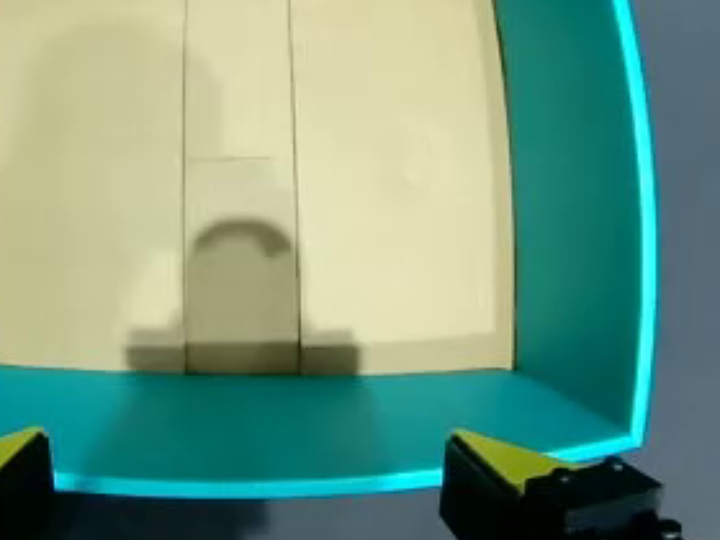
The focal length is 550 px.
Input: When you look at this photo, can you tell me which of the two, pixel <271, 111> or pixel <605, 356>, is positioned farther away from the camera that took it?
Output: pixel <271, 111>
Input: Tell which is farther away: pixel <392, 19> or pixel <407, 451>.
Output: pixel <392, 19>
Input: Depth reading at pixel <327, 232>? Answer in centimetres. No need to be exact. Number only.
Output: 33
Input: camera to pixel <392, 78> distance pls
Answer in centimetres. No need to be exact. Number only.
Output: 33
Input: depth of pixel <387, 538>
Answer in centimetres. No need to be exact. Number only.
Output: 35
